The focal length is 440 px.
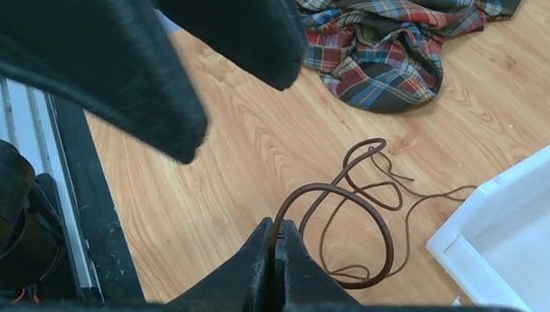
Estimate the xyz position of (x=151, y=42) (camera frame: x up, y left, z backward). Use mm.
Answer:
(18, 19, -71)

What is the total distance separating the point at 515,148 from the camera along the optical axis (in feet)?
1.41

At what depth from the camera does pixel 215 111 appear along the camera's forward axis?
0.51 metres

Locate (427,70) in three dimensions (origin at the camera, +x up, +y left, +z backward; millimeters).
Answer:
(96, -173, -494)

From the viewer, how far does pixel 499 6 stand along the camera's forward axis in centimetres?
54.0

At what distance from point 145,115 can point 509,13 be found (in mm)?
587

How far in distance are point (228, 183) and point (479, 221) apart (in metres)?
0.23

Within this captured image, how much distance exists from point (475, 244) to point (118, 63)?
0.37 meters

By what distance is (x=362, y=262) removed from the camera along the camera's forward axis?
0.38 metres

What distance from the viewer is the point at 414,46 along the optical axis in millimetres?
480

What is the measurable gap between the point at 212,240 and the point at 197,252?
17 millimetres

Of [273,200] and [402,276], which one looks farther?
[273,200]

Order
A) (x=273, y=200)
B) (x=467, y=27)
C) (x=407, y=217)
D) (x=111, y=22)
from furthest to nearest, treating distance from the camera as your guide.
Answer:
(x=467, y=27)
(x=273, y=200)
(x=407, y=217)
(x=111, y=22)

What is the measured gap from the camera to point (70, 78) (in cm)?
7.8

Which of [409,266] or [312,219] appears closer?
[409,266]

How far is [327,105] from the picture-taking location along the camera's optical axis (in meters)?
0.50

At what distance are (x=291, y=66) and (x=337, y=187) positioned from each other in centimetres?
32.8

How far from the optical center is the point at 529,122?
0.45m

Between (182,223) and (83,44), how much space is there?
1.203ft

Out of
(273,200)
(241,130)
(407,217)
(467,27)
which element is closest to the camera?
(407,217)

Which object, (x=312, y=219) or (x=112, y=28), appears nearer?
(x=112, y=28)

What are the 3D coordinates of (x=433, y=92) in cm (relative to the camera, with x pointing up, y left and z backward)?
(6.7, -16.8, -46.3)

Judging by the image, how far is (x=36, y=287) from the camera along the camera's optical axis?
38.5 cm
